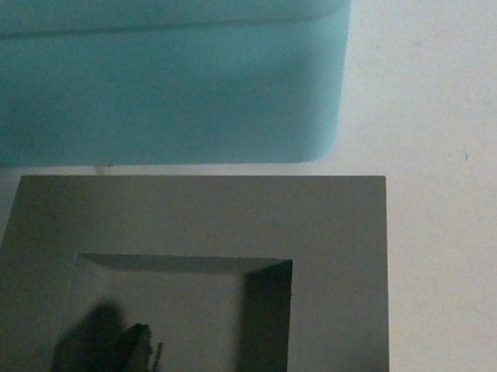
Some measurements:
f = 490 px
* **the box seen at x=80, y=41 lateral side:** left
